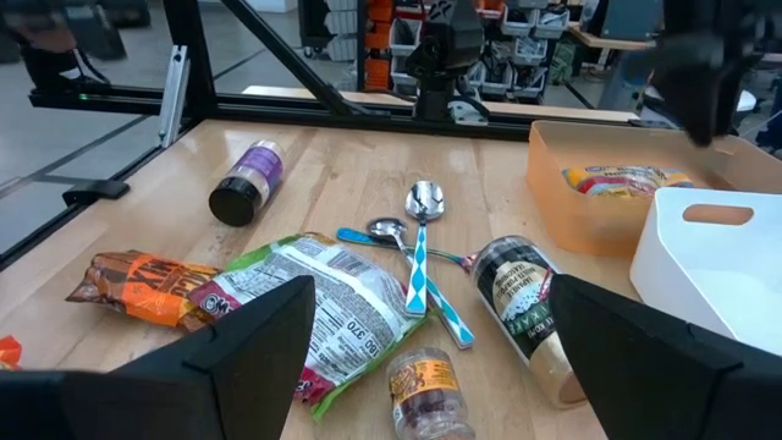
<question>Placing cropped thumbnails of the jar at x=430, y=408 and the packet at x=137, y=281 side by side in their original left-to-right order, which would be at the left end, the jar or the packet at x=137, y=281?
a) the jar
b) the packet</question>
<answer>b) the packet</answer>
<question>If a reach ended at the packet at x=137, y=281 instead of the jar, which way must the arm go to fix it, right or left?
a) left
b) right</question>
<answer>b) right</answer>
